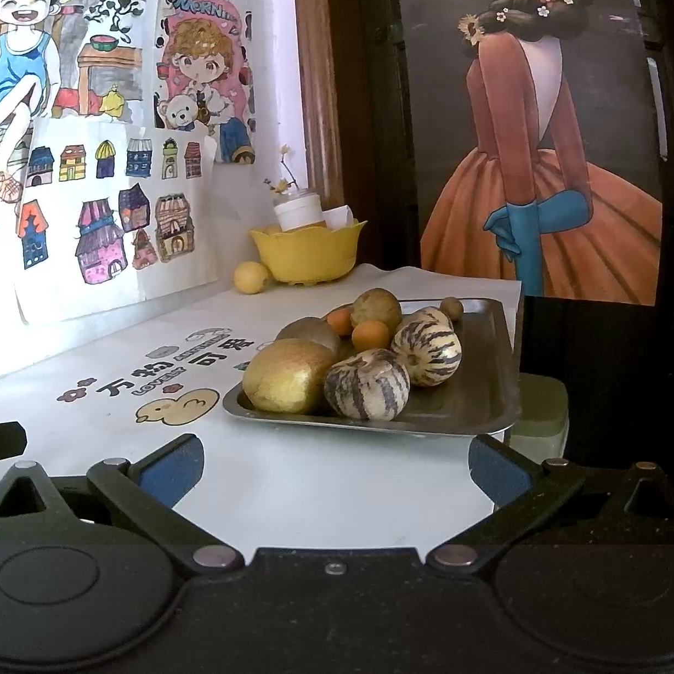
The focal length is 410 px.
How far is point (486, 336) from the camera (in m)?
0.394
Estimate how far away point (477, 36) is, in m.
0.723
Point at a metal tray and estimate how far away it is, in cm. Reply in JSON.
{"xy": [474, 395], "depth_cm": 28.6}
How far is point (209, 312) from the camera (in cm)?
58.9
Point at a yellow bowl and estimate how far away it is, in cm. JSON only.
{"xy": [307, 251], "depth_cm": 66.5}
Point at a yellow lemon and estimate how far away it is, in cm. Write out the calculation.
Pixel: (250, 277)
Edges: (233, 278), (270, 278)
Size in pixels = 270 - 233 = 37 px
True size ≈ 6.3 cm
Depth = focal length · true size / size in pixels = 410 · 6.3 / 37 = 69.8 cm
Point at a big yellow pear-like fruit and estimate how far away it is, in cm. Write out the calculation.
Pixel: (289, 375)
Edges: (274, 413), (300, 338)
Size in pixels = √((300 - 274)² + (413 - 338)²) = 79 px
True size ≈ 5.4 cm
Depth = focal length · true size / size in pixels = 410 · 5.4 / 79 = 28.0 cm
